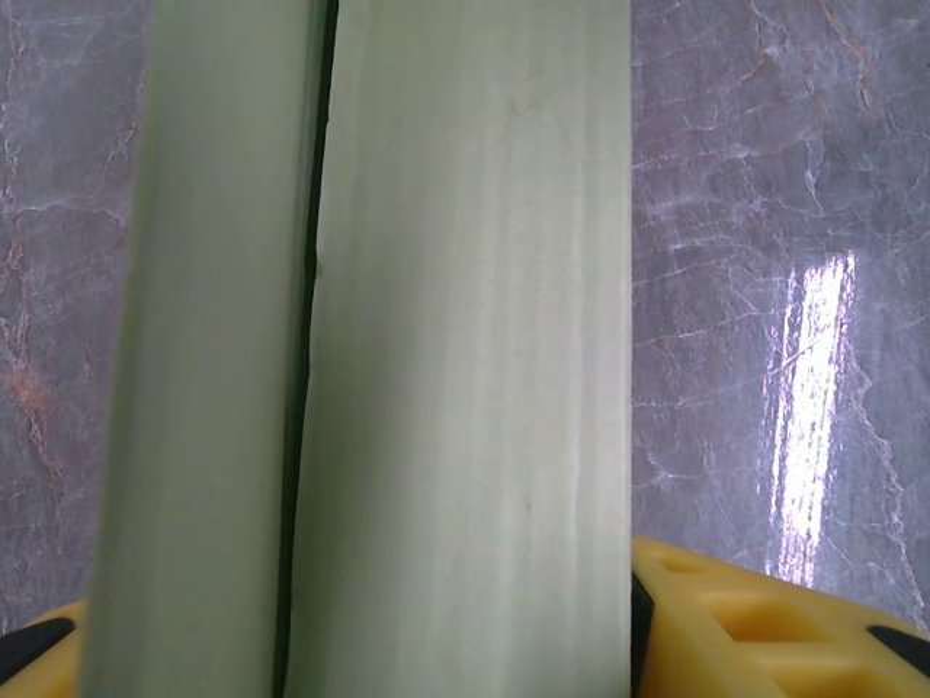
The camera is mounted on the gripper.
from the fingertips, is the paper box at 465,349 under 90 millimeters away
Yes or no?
yes
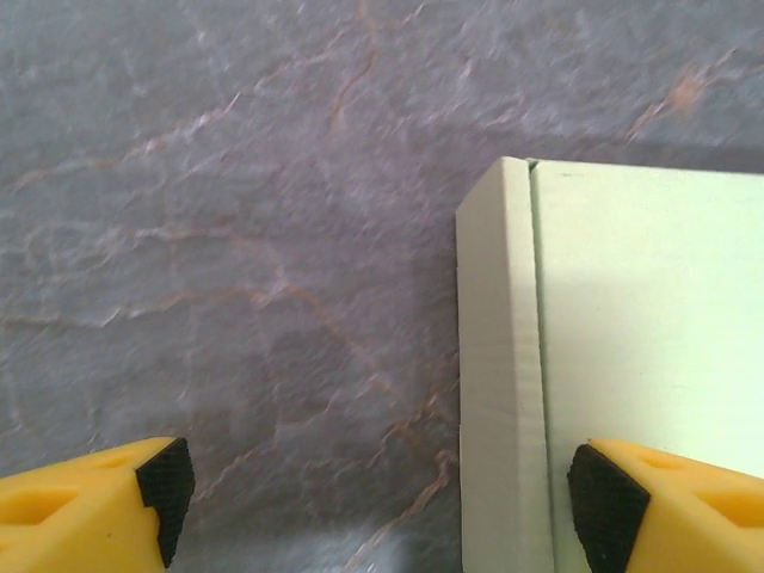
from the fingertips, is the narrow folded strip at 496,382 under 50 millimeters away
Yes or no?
yes
